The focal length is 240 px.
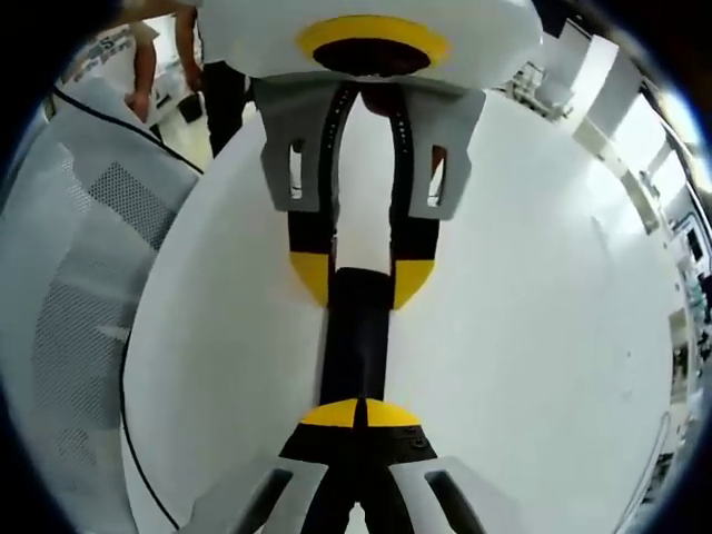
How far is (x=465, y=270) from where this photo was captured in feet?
0.577

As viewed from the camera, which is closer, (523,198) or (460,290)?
(460,290)

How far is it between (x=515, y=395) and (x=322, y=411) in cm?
15.1

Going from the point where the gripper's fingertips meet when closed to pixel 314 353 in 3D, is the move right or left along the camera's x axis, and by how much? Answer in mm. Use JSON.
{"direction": "left", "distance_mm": 39}

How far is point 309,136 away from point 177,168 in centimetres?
23.0

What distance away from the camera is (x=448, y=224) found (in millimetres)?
192

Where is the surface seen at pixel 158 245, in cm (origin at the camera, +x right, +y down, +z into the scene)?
(-21.4, -4.4, 18.4)

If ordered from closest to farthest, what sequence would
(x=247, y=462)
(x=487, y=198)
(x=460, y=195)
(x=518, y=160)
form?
(x=460, y=195) → (x=247, y=462) → (x=487, y=198) → (x=518, y=160)

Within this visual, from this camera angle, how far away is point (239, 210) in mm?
186

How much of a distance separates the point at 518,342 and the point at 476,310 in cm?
4.9

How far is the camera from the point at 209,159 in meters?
1.195

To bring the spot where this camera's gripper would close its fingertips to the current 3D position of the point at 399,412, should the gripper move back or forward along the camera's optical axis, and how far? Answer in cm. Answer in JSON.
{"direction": "back", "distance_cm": 3.8}

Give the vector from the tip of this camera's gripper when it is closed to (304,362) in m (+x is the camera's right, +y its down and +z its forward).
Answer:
(-0.045, -0.006, 0.017)

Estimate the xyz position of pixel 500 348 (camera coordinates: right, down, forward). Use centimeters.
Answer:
(11.0, 4.8, 15.3)

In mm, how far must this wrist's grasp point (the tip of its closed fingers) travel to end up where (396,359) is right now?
26

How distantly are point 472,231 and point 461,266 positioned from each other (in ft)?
0.135

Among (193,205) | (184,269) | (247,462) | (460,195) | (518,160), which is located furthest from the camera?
(518,160)

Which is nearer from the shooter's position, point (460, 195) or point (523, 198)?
point (460, 195)

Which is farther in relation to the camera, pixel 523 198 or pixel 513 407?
pixel 523 198

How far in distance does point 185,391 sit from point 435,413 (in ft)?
0.592

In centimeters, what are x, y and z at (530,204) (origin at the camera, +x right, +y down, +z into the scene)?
(21.1, -10.0, 21.7)

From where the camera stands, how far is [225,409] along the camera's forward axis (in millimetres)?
127

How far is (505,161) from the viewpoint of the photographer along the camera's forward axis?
245 mm

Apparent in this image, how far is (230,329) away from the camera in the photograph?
5.84 inches

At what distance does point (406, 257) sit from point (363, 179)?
0.408ft

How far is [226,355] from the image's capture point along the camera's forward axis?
0.464ft

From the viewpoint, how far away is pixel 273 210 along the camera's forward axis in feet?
0.613
